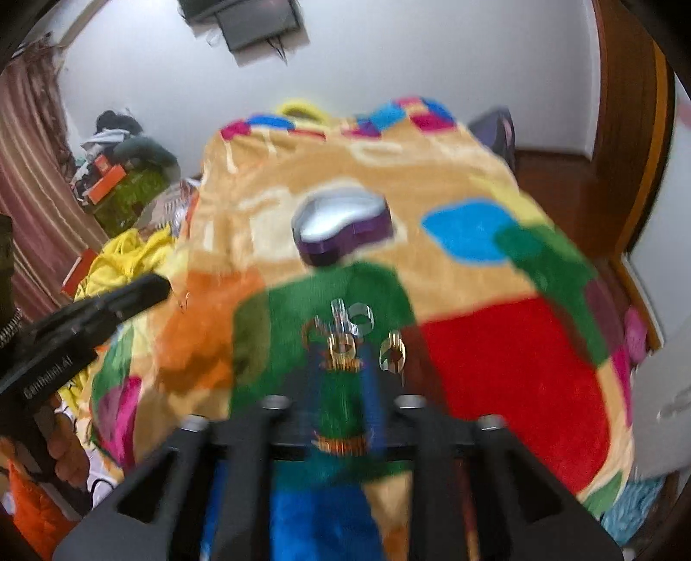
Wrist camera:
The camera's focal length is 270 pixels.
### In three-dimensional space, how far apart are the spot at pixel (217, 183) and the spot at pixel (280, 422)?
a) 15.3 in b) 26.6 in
b

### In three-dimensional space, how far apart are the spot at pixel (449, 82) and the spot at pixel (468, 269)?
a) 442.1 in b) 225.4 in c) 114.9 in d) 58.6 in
d

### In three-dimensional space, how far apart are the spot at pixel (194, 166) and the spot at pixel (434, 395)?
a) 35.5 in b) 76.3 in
b

